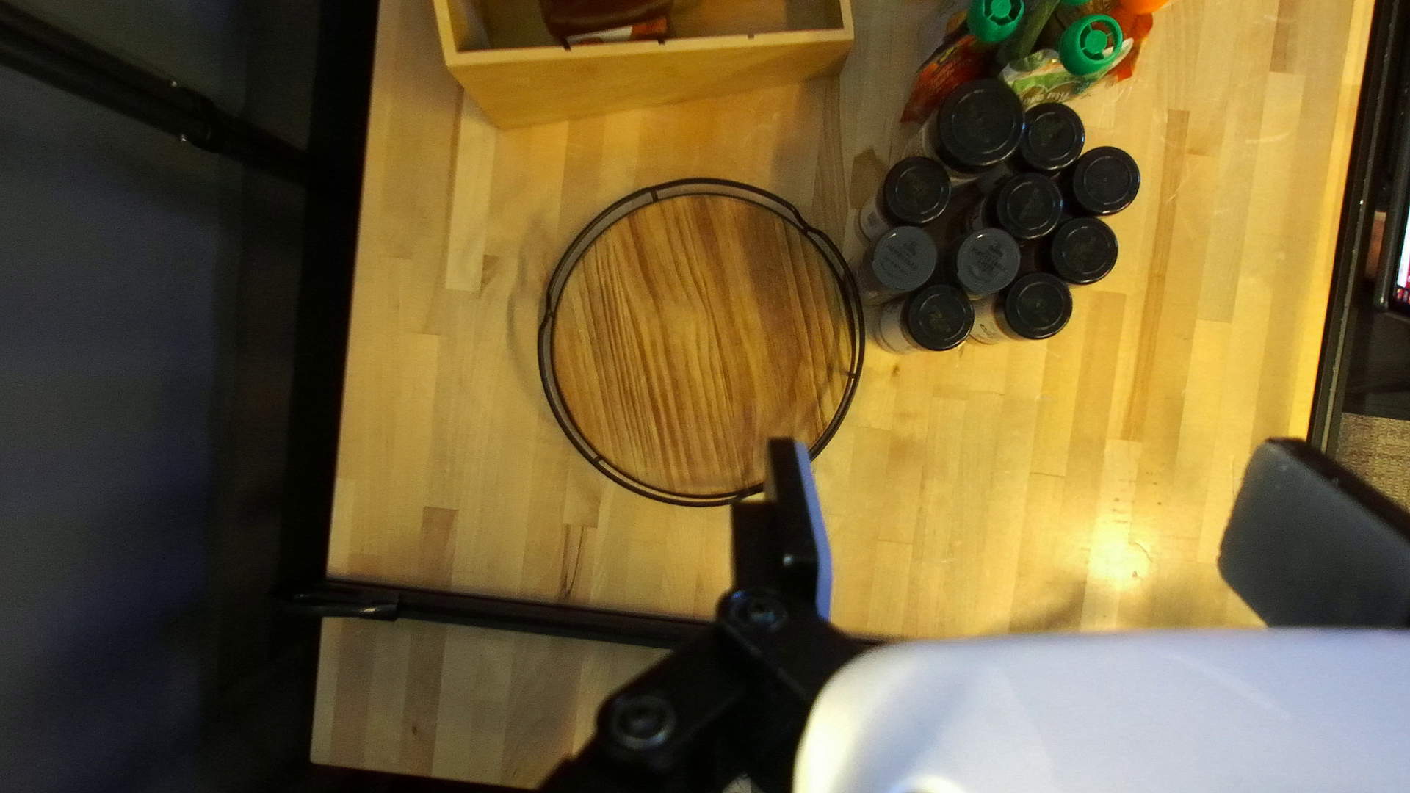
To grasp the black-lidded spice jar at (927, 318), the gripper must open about four centimetres.
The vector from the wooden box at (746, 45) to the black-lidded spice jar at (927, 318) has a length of twenty-two centimetres.
